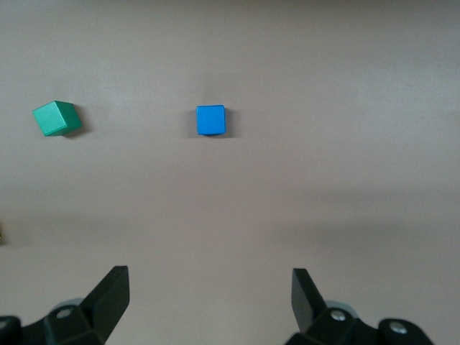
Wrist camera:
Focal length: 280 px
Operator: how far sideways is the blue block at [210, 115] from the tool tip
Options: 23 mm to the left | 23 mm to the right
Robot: 23 mm to the left
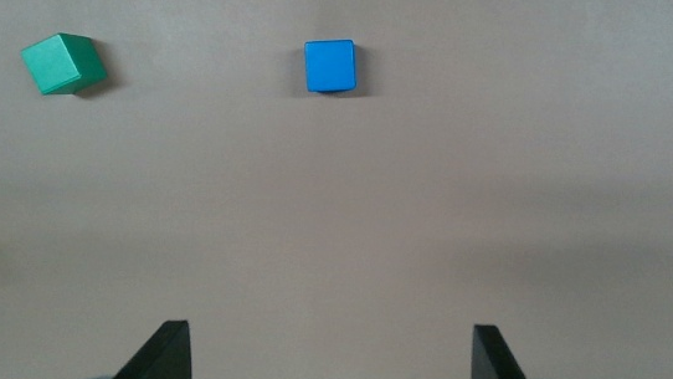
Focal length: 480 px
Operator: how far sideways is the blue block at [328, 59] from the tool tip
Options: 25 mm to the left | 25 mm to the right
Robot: 25 mm to the left
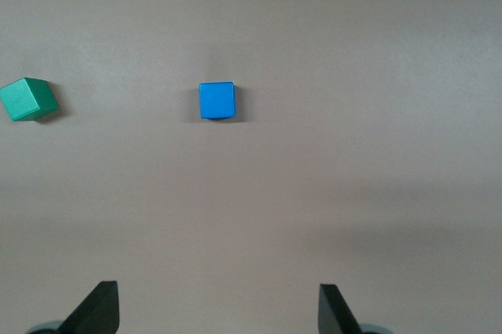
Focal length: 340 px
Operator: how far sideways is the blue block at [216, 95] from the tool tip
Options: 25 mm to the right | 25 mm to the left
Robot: 25 mm to the left
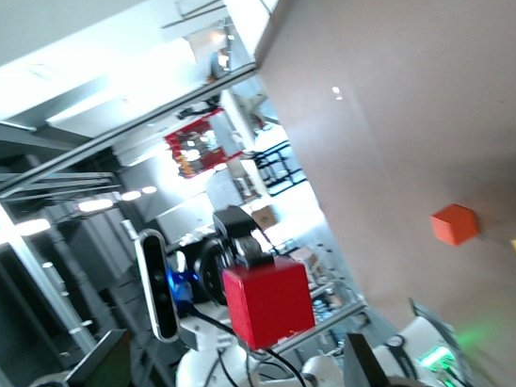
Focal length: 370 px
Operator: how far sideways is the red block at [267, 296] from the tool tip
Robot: 13 mm to the right
